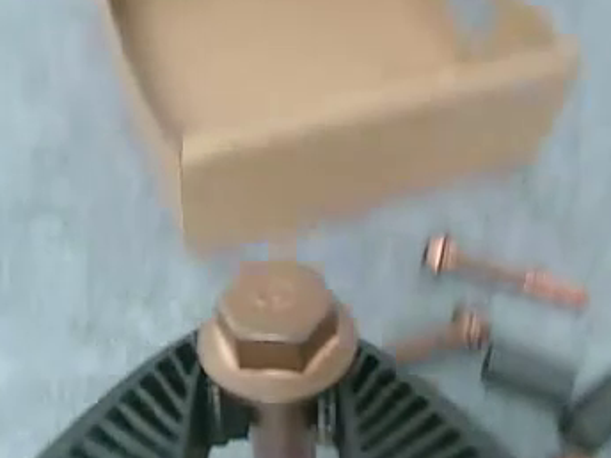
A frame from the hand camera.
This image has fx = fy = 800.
* **camera distance difference the point at (157, 45) vs the point at (416, 226):** 6.3 cm
* **deeper of the point at (460, 91) and the point at (258, 306):** the point at (460, 91)
* **distance from camera to the point at (380, 118):** 32.6 cm
* **the point at (84, 89) behind the point at (380, 260) (depth):** 5.5 cm
